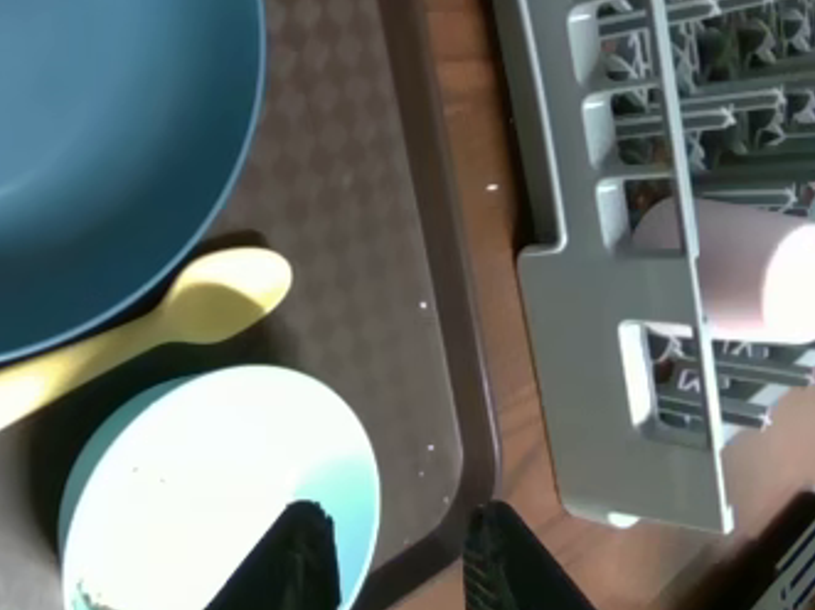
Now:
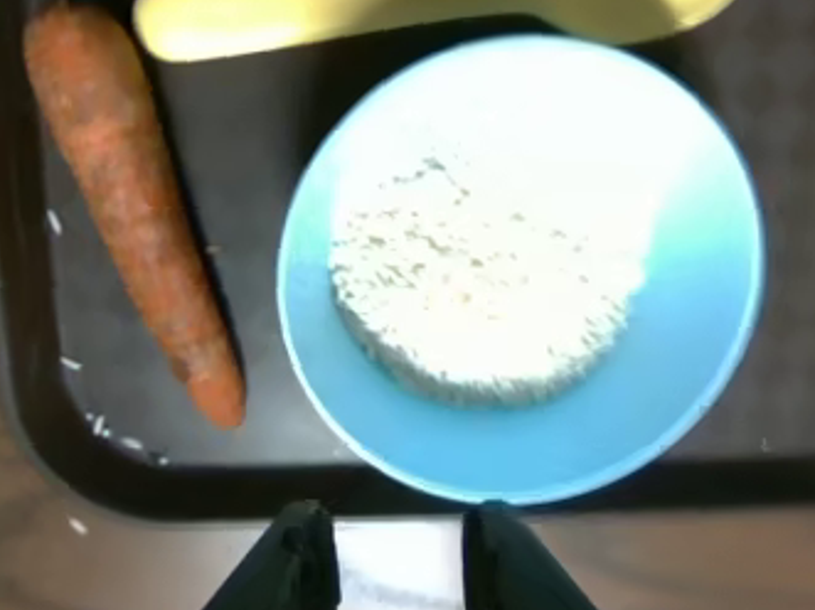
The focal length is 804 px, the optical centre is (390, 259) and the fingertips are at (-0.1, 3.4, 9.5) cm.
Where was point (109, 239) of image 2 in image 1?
out of view
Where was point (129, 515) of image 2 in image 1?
out of view
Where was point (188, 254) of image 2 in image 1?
out of view
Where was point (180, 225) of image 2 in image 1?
out of view
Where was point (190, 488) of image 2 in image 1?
out of view
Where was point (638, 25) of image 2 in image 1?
[241, 320]
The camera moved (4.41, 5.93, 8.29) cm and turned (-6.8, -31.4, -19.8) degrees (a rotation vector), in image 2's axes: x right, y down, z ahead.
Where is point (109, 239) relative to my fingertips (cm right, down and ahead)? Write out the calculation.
In image 1: out of view, so can't triangulate
Estimated depth ≈ 21.3 cm
Right of the camera = (x - centre x) × depth / focal length = (109 - 390) × 21.3 / 804 = -7.4 cm
Down from the camera = (y - centre y) × depth / focal length = (239 - 259) × 21.3 / 804 = -0.5 cm
Offset = (right, down, depth) - fingertips = (-7.4, -0.5, 21.3) - (-0.1, 3.4, 9.5) = (-7.3, -3.9, 11.8) cm
Between the fingers? no
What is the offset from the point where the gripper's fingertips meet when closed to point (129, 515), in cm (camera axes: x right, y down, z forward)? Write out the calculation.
In image 1: out of view, so can't triangulate
Estimated depth ≈ 24.5 cm
Right of the camera = (x - centre x) × depth / focal length = (129 - 390) × 24.5 / 804 = -8.0 cm
Down from the camera = (y - centre y) × depth / focal length = (515 - 259) × 24.5 / 804 = 7.8 cm
Offset = (right, down, depth) - fingertips = (-8.0, 7.8, 24.5) - (-0.1, 3.4, 9.5) = (-7.9, 4.4, 15.0) cm
Between the fingers? no
